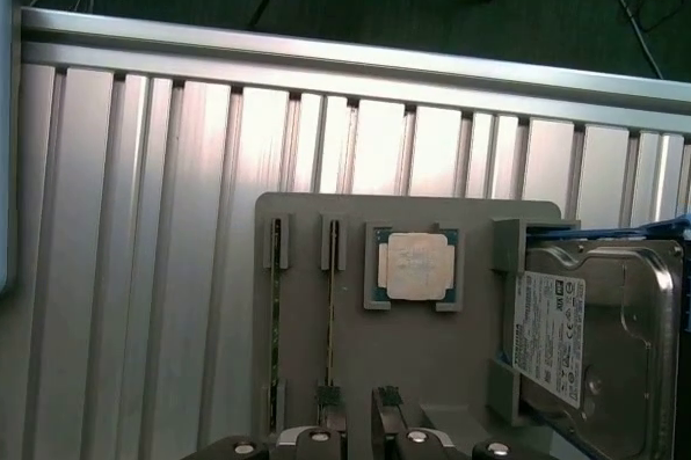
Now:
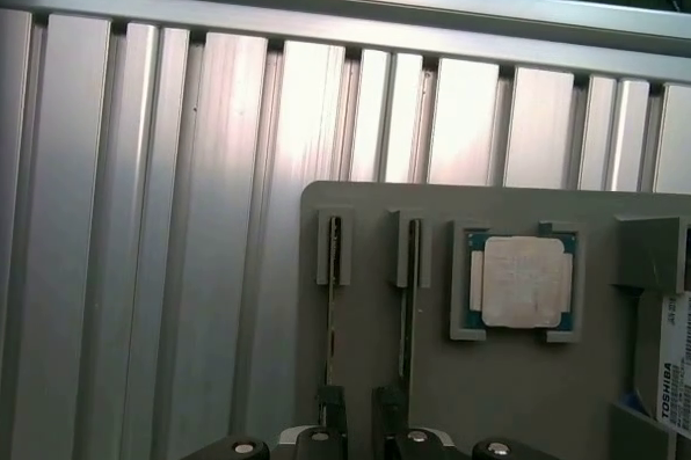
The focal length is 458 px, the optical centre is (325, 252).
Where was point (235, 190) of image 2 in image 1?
[207, 199]
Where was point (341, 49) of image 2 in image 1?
[285, 93]
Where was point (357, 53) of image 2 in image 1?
[298, 95]
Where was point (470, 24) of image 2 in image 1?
[383, 74]
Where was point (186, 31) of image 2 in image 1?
[169, 80]
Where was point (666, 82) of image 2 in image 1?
[530, 117]
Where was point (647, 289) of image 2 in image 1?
[508, 271]
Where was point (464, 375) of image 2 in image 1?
[377, 337]
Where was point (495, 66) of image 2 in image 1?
[402, 105]
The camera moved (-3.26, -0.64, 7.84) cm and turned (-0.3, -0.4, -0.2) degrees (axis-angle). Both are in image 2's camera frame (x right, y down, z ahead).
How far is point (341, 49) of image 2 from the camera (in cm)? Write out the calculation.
Match in image 1: (285, 93)
Lens distortion: small
With the camera's turn undone = (285, 93) rotated by (0.3, 0.4, 0.2) degrees = (289, 90)
Parallax in x = 289 - 341 = -52 px
Pixels from centre = 289 - 325 = -36 px
Depth = (focal length * move right - pixels from centre * move ahead) / parallax = (458 * (-3.26) - (-36) * 7.84) / (-52) = (-1493.08 - (-282.24)) / (-52) = -1210.84 / (-52) = 23.3 cm
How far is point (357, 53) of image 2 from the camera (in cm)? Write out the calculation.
Match in image 1: (298, 95)
Lens distortion: small
With the camera's turn undone = (298, 95) rotated by (0.3, 0.4, 0.2) degrees = (302, 92)
Parallax in x = 302 - 357 = -55 px
Pixels from centre = 302 - 325 = -23 px
Depth = (focal length * move right - pixels from centre * move ahead) / parallax = (458 * (-3.26) - (-23) * 7.84) / (-55) = (-1493.08 - (-180.32)) / (-55) = -1312.76 / (-55) = 23.9 cm
